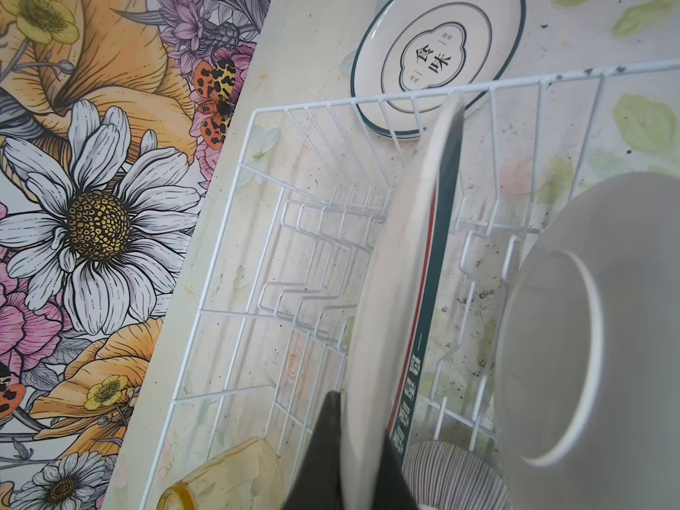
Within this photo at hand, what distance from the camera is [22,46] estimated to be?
351 mm

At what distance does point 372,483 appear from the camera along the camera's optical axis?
0.064 m

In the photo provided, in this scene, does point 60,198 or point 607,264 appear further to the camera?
point 60,198

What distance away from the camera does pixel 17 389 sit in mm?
448

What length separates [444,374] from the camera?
0.258 metres

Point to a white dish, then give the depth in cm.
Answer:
(614, 330), 10.1 cm

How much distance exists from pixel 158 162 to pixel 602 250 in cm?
57.8

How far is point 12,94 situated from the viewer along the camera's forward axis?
0.357m

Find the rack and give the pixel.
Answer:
[539, 81]

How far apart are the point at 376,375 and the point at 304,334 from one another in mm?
286

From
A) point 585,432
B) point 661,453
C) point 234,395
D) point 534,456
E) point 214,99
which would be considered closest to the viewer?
point 661,453

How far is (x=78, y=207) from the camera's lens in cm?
43.4

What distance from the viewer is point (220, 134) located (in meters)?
0.558

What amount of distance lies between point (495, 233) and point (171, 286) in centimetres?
57.0

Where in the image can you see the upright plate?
[398, 264]

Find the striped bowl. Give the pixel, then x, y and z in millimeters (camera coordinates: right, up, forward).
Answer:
(451, 472), at (79, -143, 204)

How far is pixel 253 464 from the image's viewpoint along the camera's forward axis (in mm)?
299

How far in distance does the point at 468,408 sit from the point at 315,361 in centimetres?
16.9

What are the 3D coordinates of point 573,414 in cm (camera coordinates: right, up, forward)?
(8.9, -5.7, 10.8)

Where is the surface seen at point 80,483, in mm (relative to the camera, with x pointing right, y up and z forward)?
(-473, -392, 557)

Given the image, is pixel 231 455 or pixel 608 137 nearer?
pixel 608 137
